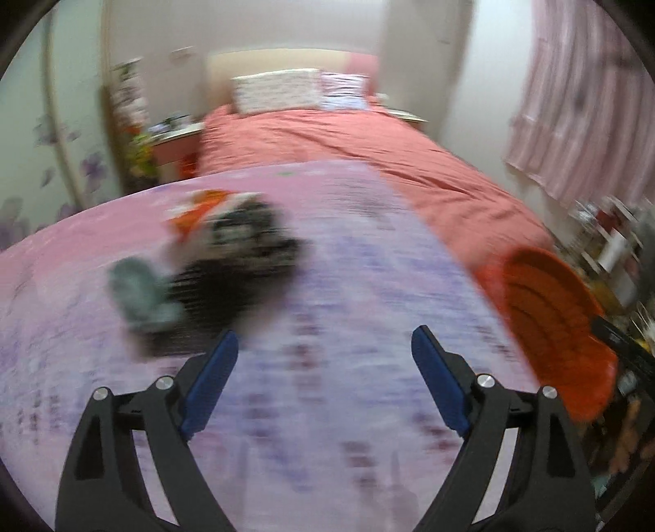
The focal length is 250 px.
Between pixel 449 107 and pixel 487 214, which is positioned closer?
pixel 487 214

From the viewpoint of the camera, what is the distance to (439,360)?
0.269 ft

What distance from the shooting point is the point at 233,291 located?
19.0 centimetres

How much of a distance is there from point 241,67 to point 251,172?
179.3 centimetres

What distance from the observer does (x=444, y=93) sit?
6.998ft

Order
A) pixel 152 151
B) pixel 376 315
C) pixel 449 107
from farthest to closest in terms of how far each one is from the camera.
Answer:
pixel 449 107 → pixel 152 151 → pixel 376 315

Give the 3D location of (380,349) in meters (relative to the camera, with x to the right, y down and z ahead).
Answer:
(0.038, 0.058, 0.169)

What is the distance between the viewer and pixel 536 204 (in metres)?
1.698

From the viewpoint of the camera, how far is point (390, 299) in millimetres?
200

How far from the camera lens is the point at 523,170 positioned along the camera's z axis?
66.32 inches

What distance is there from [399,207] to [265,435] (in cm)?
27.7

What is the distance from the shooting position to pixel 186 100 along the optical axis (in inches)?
56.06

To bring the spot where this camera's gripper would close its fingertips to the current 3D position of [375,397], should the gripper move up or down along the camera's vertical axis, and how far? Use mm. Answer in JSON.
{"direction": "down", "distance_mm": 49}

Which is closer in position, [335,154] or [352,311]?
[352,311]

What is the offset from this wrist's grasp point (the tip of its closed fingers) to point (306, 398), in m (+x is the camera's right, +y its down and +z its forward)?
(-0.012, 0.047, 0.012)

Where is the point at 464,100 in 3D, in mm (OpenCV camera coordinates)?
(1540, -1863, 2038)

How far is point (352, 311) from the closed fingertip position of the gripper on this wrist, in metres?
0.063

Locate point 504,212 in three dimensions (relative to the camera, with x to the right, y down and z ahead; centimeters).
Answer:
(73.3, -22.6, 82.8)

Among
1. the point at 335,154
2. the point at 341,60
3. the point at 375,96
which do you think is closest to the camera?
the point at 335,154

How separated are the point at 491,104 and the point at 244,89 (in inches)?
92.15

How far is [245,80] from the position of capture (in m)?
1.387

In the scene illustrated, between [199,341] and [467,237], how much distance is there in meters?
0.752

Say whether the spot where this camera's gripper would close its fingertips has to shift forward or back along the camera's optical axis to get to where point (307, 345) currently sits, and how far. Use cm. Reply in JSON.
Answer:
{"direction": "forward", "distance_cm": 3.7}

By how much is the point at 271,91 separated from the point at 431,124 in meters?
1.914

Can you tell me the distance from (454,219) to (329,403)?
0.775 meters

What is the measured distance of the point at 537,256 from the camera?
284 mm

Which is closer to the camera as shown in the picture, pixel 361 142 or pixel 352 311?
pixel 352 311
